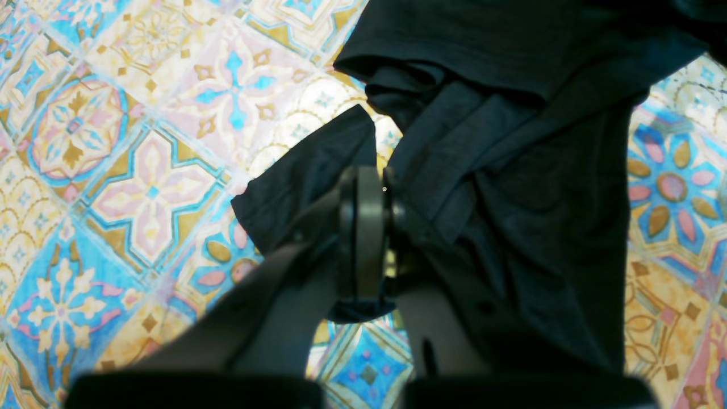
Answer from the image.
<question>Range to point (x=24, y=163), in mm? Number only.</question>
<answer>226</answer>
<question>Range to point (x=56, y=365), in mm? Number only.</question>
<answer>182</answer>
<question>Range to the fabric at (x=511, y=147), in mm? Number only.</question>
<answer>172</answer>
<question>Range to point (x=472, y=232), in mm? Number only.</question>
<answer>166</answer>
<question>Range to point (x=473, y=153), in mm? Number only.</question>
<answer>167</answer>
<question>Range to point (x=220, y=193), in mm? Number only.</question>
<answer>198</answer>
